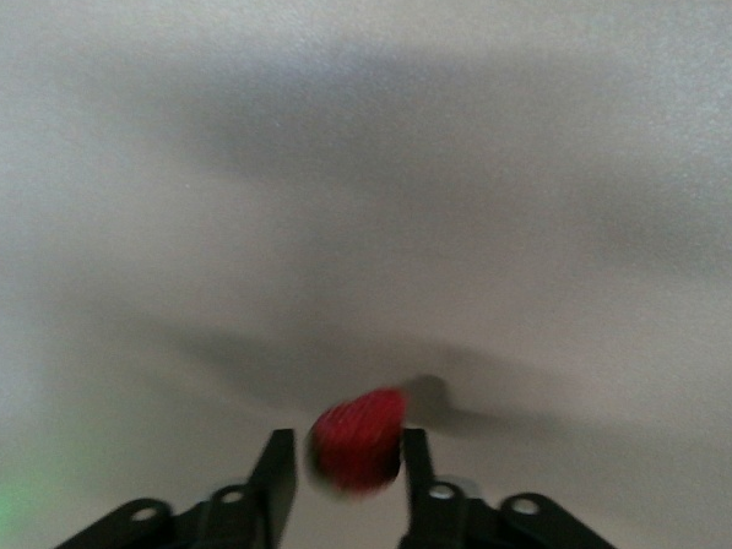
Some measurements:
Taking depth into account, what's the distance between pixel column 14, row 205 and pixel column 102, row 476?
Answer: 15.5 centimeters
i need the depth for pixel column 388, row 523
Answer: 19.6 centimeters
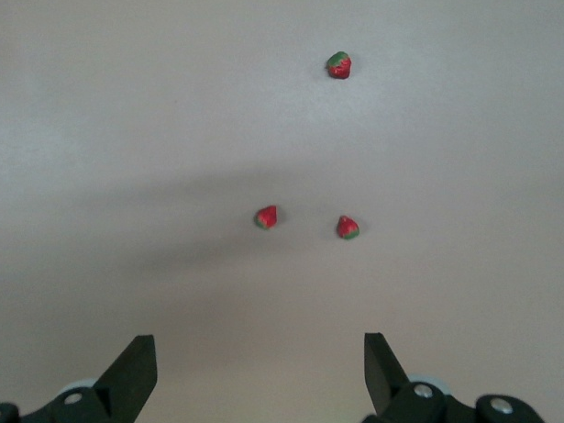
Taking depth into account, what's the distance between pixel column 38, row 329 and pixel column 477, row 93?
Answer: 81.5 centimeters
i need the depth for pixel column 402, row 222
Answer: 56.4 centimeters
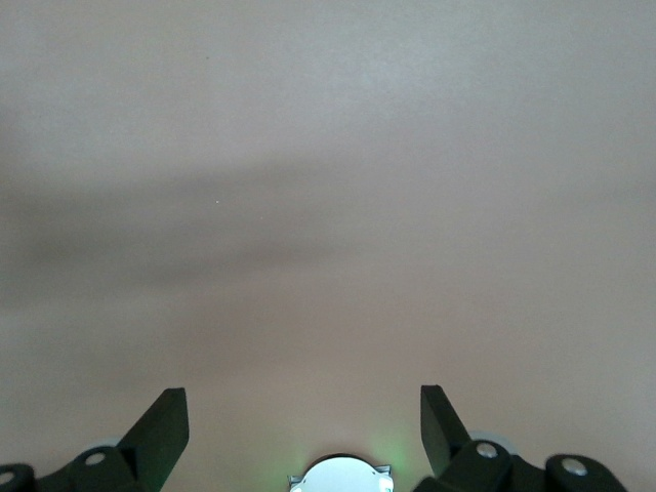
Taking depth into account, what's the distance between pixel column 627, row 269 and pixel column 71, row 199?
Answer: 82.7 centimeters
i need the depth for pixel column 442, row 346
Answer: 64.1 centimeters
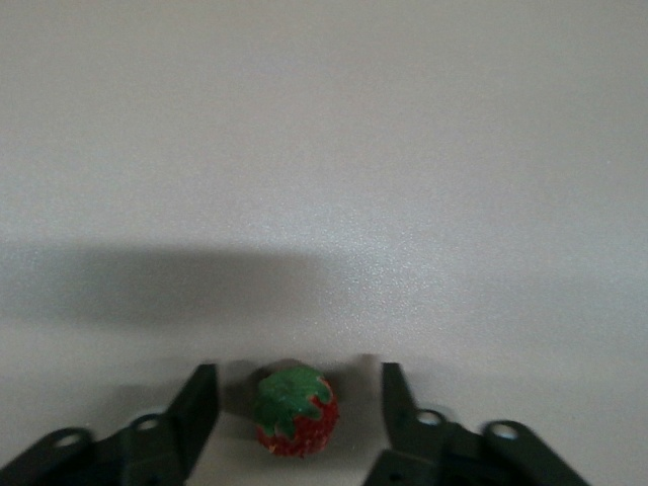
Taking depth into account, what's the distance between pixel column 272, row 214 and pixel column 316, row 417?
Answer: 8.0 centimeters
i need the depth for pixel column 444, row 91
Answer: 17.5 centimeters
